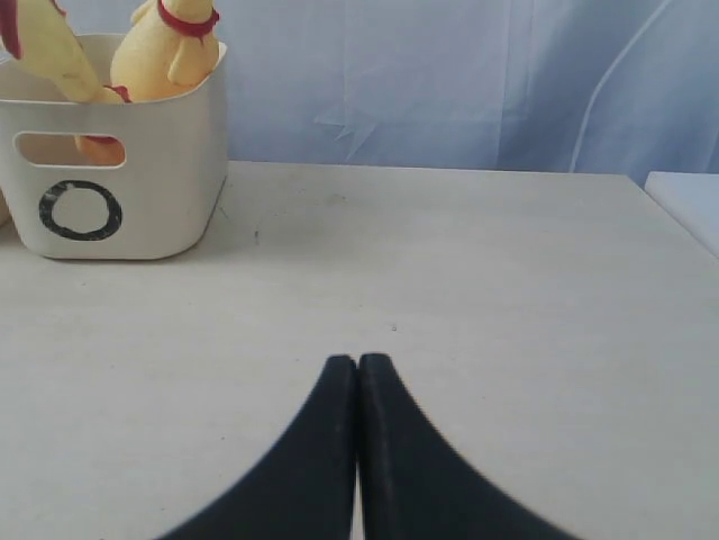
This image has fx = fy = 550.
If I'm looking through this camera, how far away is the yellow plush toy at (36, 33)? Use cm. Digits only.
32
